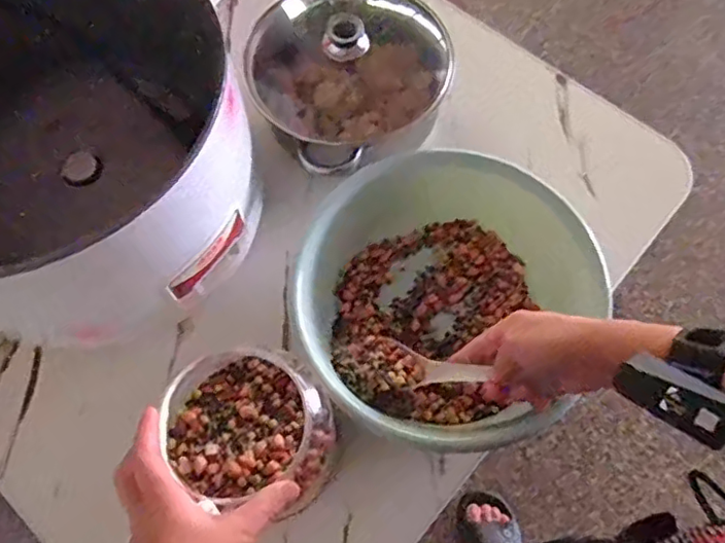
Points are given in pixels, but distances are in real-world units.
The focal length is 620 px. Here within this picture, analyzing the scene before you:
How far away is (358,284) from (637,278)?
1.03 meters

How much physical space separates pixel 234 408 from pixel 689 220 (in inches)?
53.99

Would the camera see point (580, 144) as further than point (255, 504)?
Yes

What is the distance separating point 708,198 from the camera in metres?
1.54

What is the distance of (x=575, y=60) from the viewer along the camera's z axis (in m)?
2.03

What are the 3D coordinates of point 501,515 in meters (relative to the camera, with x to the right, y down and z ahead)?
(0.118, 0.208, 0.532)

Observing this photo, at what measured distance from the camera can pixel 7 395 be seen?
0.67m

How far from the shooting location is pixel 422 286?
0.69 metres

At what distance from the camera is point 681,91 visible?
1.96 meters

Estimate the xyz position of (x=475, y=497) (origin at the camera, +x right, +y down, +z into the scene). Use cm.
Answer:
(9.7, 19.5, 54.0)

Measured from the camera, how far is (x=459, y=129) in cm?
78.6

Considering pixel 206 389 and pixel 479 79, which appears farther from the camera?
pixel 479 79

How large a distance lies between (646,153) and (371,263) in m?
0.37

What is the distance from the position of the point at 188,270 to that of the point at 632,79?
184.7cm

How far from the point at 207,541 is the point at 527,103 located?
0.63 meters

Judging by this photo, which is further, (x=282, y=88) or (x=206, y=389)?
(x=282, y=88)

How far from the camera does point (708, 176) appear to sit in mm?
1585

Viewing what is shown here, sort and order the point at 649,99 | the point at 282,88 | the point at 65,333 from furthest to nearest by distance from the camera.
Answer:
the point at 649,99 → the point at 282,88 → the point at 65,333

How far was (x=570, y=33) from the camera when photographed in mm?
1973

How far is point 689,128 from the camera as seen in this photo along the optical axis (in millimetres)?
1759

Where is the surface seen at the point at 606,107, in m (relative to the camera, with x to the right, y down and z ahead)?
(0.308, -0.208, 0.782)

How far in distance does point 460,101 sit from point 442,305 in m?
0.28

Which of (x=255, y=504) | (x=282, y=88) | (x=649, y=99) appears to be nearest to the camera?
(x=255, y=504)
